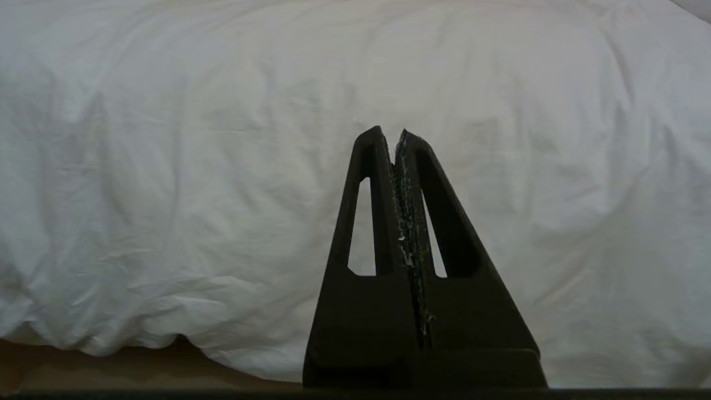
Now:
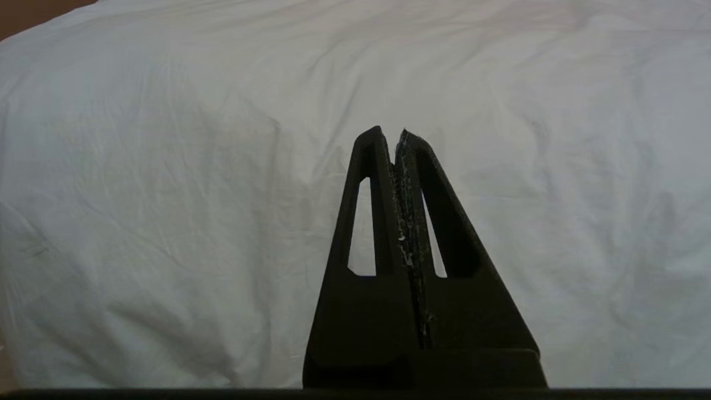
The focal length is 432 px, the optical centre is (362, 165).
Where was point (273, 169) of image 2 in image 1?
[52, 111]
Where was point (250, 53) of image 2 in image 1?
[54, 20]
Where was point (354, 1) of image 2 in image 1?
out of view
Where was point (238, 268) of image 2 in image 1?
[27, 195]
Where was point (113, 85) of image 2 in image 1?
out of view
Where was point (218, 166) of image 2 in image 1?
[9, 110]
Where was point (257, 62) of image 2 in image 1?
[57, 27]
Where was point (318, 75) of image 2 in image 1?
[106, 37]
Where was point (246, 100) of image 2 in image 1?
[35, 55]
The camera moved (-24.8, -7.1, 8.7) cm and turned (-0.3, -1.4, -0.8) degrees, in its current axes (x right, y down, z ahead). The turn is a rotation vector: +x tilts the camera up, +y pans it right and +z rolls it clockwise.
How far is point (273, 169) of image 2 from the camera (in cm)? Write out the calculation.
Same point in image 1: (52, 111)
Lens distortion: small
Without the rotation = (52, 111) rotated by (0.3, 1.4, 0.8) degrees = (68, 105)
Shift in x = 68 - 273 = -205 px
Pixels from centre = 68 - 362 = -294 px
Depth = (focal length × move right - pixels from centre × move ahead) / shift = (432 × (-24.8) - (-294) × 8.7) / (-205) = (-10713.6 - (-2557.8)) / (-205) = -8155.8 / (-205) = 39.8 cm
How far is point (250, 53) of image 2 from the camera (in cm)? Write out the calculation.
Same point in image 1: (54, 20)
Lens distortion: small
Without the rotation = (54, 20) rotated by (0.3, 1.4, 0.8) degrees = (71, 16)
Shift in x = 71 - 250 = -179 px
Pixels from centre = 71 - 362 = -291 px
Depth = (focal length × move right - pixels from centre × move ahead) / shift = (432 × (-24.8) - (-291) × 8.7) / (-179) = (-10713.6 - (-2531.7)) / (-179) = -8181.9 / (-179) = 45.7 cm
